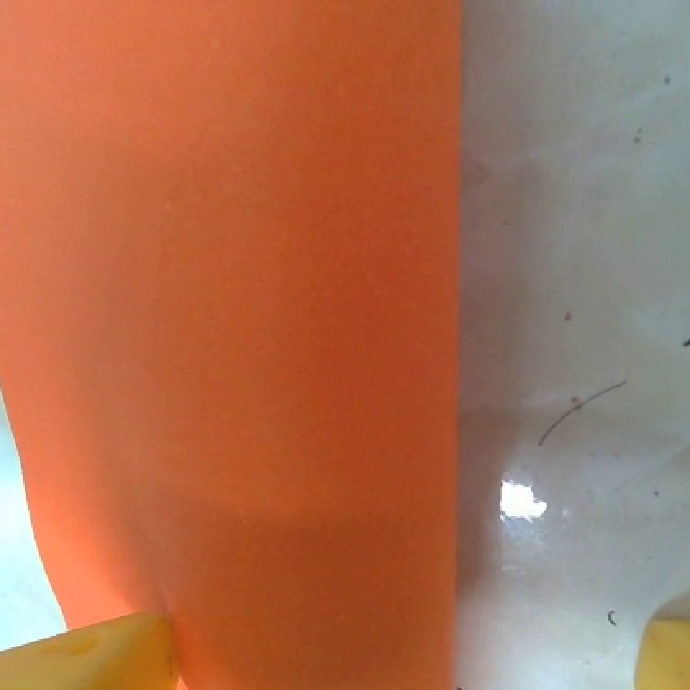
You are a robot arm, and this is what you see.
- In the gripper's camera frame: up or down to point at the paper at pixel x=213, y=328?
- Up.
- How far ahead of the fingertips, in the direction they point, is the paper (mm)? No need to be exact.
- Roughly 13 mm.
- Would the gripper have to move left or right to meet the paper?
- Left.
